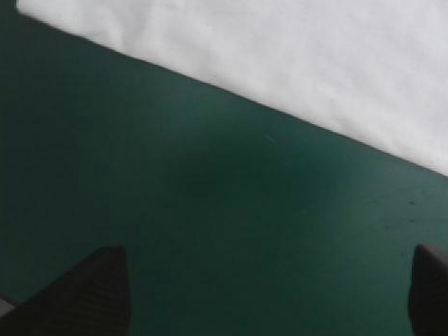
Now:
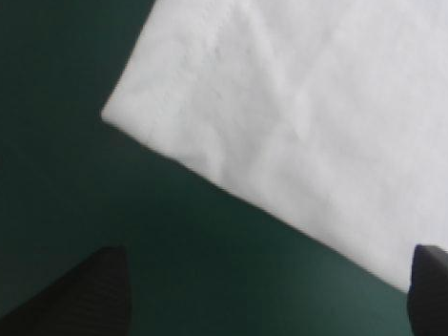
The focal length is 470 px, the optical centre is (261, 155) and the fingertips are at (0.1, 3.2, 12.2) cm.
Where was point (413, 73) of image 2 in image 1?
out of view
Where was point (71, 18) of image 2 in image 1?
out of view
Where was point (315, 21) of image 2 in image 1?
out of view
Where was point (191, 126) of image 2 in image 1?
[90, 9]
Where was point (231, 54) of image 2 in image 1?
out of view
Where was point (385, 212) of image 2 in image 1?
[256, 52]
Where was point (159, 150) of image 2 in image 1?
[69, 30]
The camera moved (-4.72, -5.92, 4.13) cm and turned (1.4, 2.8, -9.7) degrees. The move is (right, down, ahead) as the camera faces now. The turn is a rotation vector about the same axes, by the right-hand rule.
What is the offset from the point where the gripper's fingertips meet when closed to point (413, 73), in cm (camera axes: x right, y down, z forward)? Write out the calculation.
In image 1: out of view, so can't triangulate
Estimated depth ≈ 15.7 cm
Right of the camera = (x - centre x) * depth / focal length = (413 - 261) * 15.7 / 470 = 5.1 cm
Down from the camera = (y - centre y) * depth / focal length = (73 - 155) * 15.7 / 470 = -2.7 cm
From the fingertips = (right, down, depth) - fingertips = (5.1, -2.7, 15.7) - (0.1, 3.2, 12.2) = (5.0, -5.9, 3.5) cm
Between the fingers? no
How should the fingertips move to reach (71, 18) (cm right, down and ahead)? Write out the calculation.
In image 1: out of view, so can't triangulate
Estimated depth ≈ 15.0 cm
Right of the camera = (x - centre x) * depth / focal length = (71 - 261) * 15.0 / 470 = -6.1 cm
Down from the camera = (y - centre y) * depth / focal length = (18 - 155) * 15.0 / 470 = -4.4 cm
From the fingertips = (right, down, depth) - fingertips = (-6.1, -4.4, 15.0) - (0.1, 3.2, 12.2) = (-6.2, -7.6, 2.8) cm
Between the fingers? no
